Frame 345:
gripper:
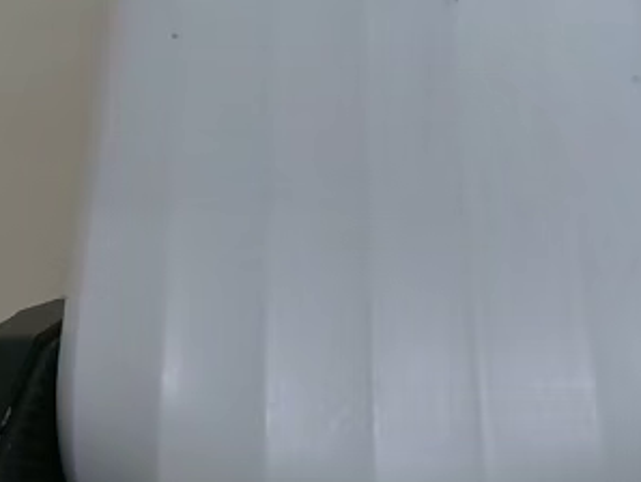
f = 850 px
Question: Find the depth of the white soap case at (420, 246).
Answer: 2.7in.

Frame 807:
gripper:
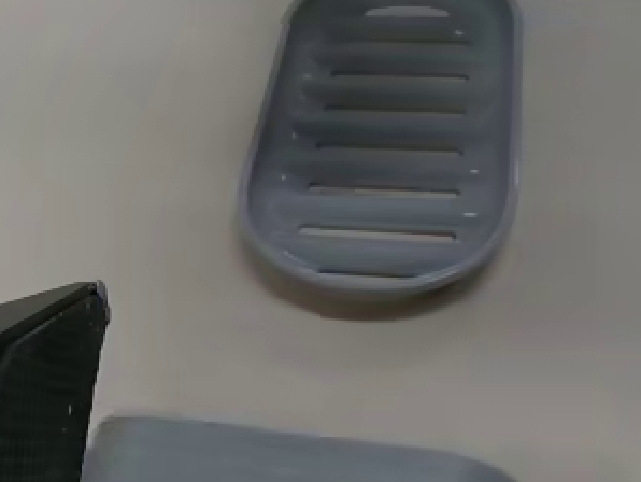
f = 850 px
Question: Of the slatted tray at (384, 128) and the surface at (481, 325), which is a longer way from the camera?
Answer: The slatted tray at (384, 128).

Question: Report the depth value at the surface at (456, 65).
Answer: 7.6in.

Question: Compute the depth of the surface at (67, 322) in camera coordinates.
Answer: 3.8in.

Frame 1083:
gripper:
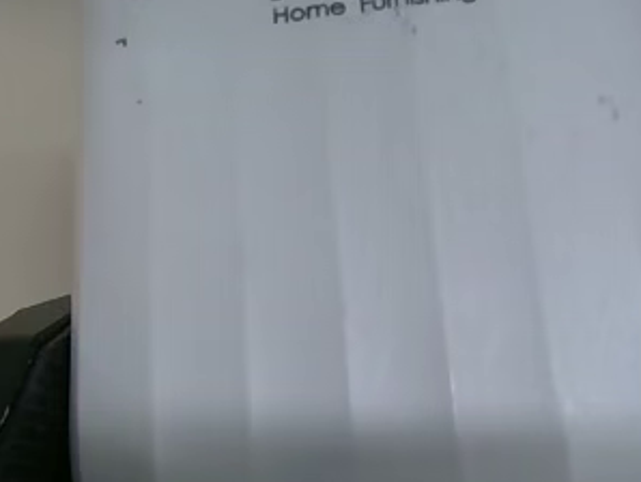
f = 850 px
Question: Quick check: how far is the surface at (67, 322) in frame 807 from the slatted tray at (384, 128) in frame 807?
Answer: 4.1in.

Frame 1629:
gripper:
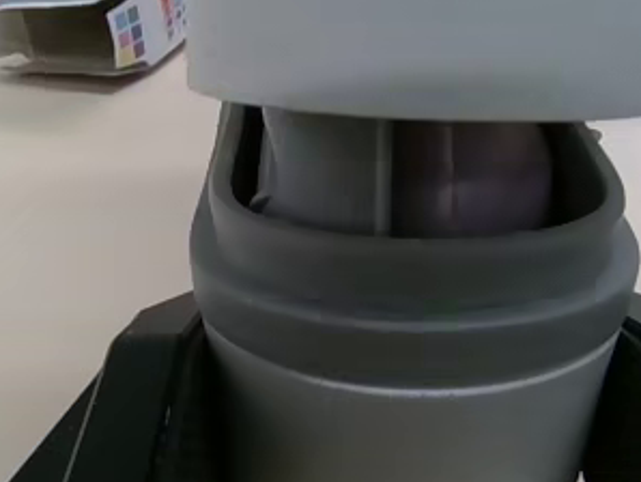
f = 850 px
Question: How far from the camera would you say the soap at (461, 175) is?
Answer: 2.7in.

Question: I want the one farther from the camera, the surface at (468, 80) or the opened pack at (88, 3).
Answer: The opened pack at (88, 3).

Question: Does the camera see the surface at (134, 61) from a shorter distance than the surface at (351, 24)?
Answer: Nope.

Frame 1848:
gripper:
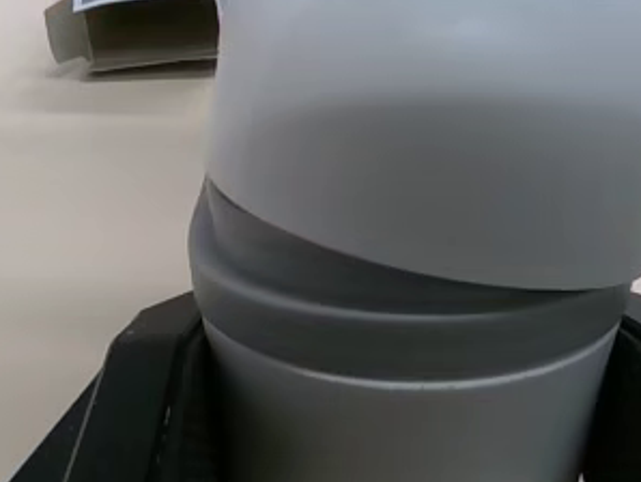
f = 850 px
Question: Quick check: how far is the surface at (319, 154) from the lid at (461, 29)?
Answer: 0.5in.

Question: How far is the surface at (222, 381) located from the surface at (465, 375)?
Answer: 0.9in.

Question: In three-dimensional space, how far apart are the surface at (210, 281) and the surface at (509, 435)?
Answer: 1.1in.

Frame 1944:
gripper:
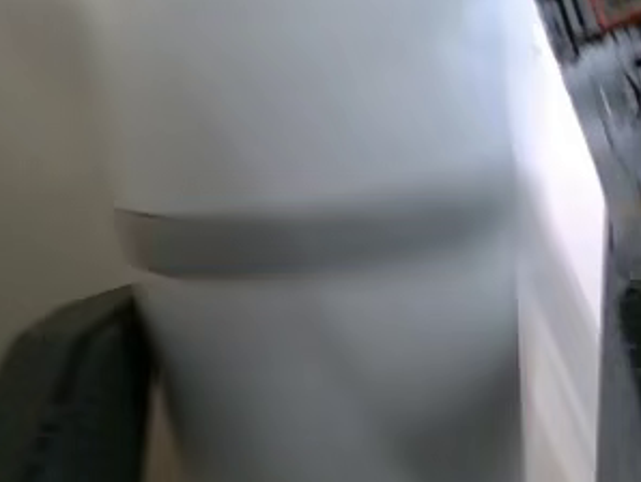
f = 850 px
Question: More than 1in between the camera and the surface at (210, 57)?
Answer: Yep.

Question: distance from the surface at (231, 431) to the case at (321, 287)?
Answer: 0.7in.

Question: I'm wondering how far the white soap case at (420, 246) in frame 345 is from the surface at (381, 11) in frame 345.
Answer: 1.0in.

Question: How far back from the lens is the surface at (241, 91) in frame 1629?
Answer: 2.7in.

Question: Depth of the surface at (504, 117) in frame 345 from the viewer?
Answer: 2.9in.

